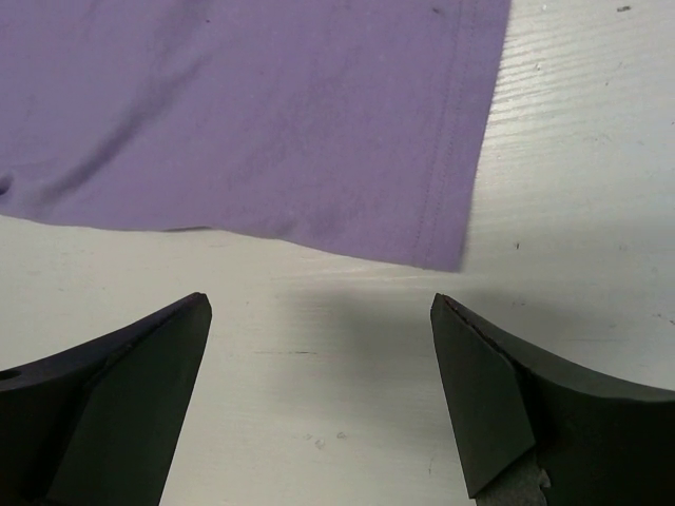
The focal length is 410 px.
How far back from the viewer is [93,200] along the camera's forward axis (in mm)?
253

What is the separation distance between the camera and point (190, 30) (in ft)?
0.69

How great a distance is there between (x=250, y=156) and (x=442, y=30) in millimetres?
108

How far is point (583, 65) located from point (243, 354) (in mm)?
217

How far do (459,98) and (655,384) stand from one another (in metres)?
0.15

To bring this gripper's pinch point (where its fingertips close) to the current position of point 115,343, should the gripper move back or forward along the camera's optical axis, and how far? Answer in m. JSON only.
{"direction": "back", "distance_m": 0.054}

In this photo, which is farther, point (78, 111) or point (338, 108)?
point (78, 111)

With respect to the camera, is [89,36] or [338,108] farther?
[89,36]

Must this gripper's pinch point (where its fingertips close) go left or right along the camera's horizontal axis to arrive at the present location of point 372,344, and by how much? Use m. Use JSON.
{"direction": "right", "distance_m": 0.024}

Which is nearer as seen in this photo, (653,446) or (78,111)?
(653,446)

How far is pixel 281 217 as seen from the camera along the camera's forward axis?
0.22 m

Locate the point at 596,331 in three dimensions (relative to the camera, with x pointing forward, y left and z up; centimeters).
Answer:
(17.9, -11.3, -3.2)

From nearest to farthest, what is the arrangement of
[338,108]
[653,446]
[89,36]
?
1. [653,446]
2. [338,108]
3. [89,36]

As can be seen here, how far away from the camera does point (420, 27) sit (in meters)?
0.18

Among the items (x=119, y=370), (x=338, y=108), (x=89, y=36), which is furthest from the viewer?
(x=89, y=36)

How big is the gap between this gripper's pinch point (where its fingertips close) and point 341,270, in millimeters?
64

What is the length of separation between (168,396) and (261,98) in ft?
0.50

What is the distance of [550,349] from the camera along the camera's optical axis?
187mm

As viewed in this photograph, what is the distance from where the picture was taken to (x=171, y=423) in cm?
11.6

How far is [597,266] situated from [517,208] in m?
0.04

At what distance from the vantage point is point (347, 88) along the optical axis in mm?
193

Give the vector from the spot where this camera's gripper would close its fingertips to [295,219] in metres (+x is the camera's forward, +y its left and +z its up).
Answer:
(0.064, 0.015, 0.037)

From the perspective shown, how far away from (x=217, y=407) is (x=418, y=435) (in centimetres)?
12.2

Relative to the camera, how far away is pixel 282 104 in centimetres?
20.4

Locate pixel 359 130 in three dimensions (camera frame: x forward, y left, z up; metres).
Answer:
(0.195, -0.010, 0.061)

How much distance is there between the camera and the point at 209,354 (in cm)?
24.8

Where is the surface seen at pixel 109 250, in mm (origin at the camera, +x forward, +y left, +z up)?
(257, 143, 6)
